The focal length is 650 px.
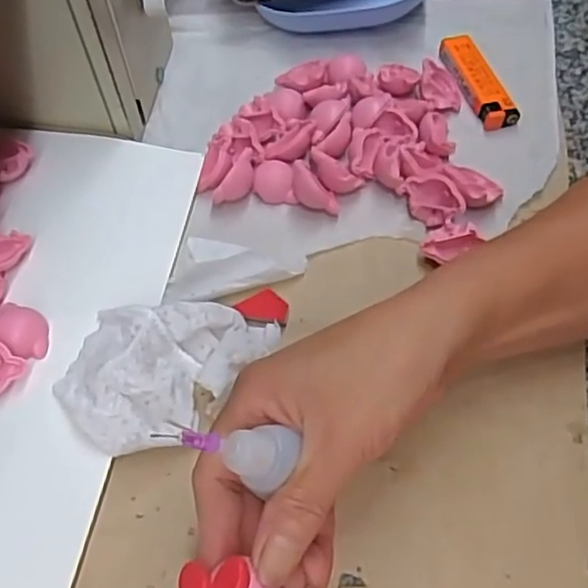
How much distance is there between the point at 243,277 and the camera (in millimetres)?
356

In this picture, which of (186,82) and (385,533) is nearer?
(385,533)

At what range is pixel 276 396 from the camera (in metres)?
0.256

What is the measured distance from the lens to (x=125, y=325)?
12.73 inches

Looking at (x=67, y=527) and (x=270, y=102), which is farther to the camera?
(x=270, y=102)

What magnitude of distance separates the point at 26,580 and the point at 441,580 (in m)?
0.187

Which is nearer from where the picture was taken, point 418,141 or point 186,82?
point 418,141

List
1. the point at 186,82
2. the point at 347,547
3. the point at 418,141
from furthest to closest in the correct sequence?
the point at 186,82 > the point at 418,141 > the point at 347,547

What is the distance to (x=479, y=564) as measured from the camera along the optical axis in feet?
0.961

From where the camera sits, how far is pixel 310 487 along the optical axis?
0.246m

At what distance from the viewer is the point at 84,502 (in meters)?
0.309

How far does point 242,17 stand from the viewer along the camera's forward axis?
47.9 cm

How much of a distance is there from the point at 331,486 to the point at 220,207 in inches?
7.93

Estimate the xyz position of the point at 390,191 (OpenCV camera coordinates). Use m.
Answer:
(0.059, -0.063, 0.395)

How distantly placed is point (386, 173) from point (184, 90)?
164mm

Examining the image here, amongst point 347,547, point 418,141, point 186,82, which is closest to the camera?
point 347,547

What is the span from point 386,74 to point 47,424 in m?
0.301

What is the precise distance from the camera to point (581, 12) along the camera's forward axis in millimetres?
477

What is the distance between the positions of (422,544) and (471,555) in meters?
0.022

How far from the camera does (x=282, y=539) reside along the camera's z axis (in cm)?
24.3

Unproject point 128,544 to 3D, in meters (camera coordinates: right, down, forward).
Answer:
(-0.076, 0.114, 0.299)

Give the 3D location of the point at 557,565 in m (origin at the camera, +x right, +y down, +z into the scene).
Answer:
(0.115, 0.119, 0.292)

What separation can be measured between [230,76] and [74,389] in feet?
0.859
